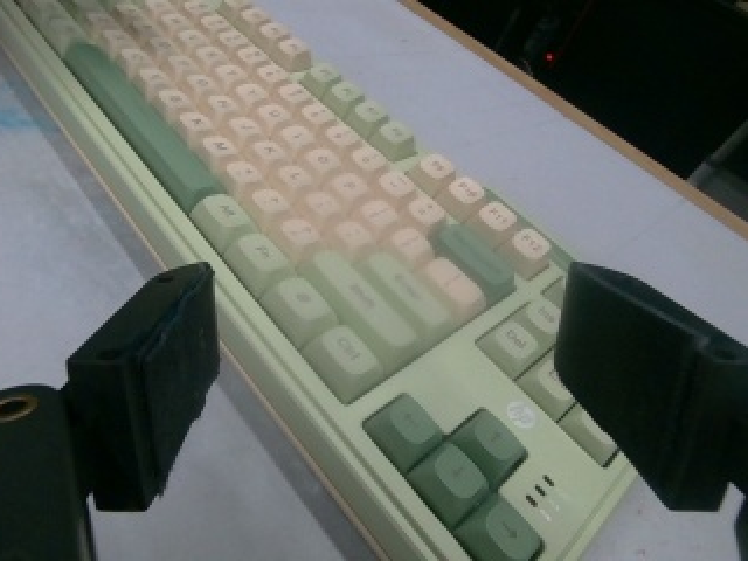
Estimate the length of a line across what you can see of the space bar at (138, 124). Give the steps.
True size: about 1.7 cm
Opposite edges: (124, 136), (155, 111)
Size in the image = sqrt((155 - 124)^2 + (136 - 111)^2) = 40 px
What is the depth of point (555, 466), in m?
0.158
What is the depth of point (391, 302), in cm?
18.3
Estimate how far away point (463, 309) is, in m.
0.187
